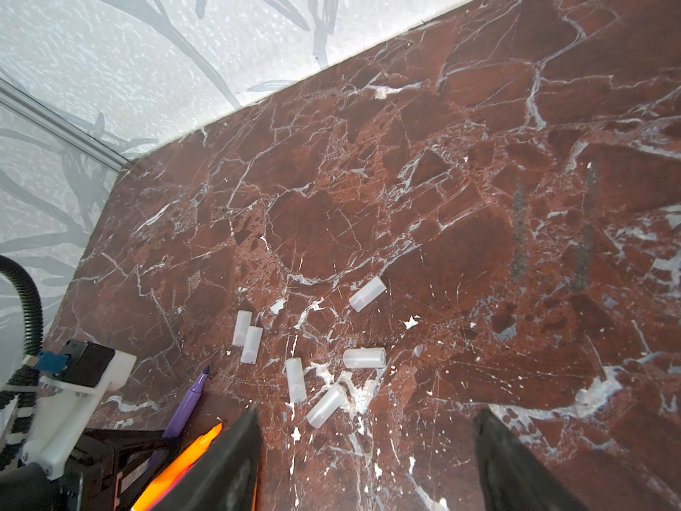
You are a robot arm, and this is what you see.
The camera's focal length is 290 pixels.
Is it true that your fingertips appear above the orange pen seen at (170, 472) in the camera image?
yes
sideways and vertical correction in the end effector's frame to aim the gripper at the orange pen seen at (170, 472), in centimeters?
19.7 centimeters left; 22.3 centimeters down
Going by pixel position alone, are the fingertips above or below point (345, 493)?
above
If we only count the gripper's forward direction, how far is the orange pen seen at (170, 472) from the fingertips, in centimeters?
10.4 centimeters
